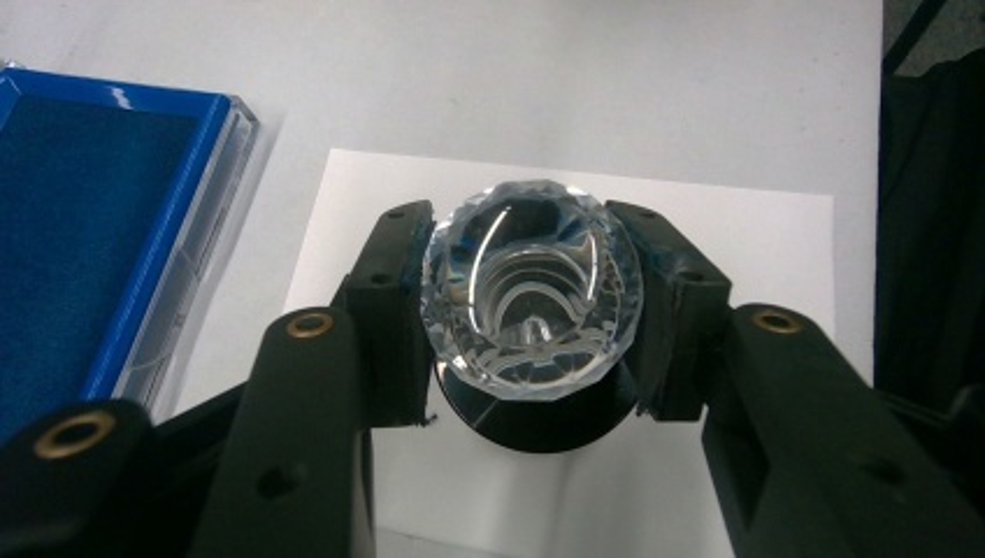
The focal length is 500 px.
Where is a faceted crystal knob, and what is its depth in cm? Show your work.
Location: (530, 287)
Edges: (531, 182), (531, 398)
Apparent span = 398 - 182 = 216 px
Actual span ≈ 4.2 cm
Depth = focal length · actual span / apparent span = 500 · 4.2 / 216 = 9.7 cm
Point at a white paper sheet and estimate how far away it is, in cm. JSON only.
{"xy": [614, 498], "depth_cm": 12.1}
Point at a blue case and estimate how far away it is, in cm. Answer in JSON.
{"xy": [124, 154], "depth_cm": 15.0}
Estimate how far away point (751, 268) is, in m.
0.134
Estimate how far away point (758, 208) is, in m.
0.139
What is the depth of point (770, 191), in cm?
14.0
